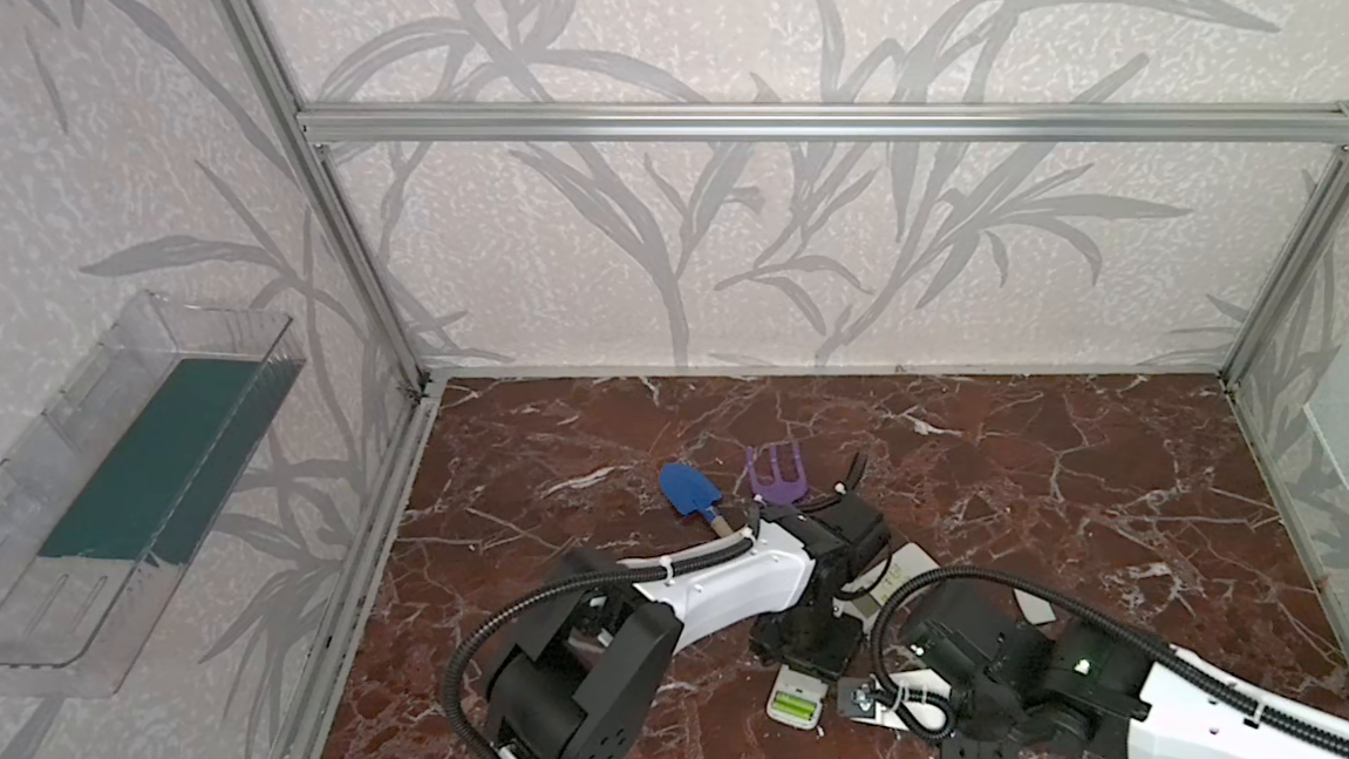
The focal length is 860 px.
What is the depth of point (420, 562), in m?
1.051
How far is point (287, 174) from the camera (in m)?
0.986
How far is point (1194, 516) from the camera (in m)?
1.096
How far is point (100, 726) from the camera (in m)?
0.727
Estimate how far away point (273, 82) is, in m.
0.913
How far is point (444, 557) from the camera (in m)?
1.057
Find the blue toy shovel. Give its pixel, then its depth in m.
(689, 492), 1.111 m
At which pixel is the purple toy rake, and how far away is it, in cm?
(777, 489), 111.8 cm
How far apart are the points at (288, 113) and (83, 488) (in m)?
0.468
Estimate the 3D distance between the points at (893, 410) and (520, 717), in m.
0.774
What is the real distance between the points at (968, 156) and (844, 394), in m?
0.362
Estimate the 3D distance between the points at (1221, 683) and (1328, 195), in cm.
79.6
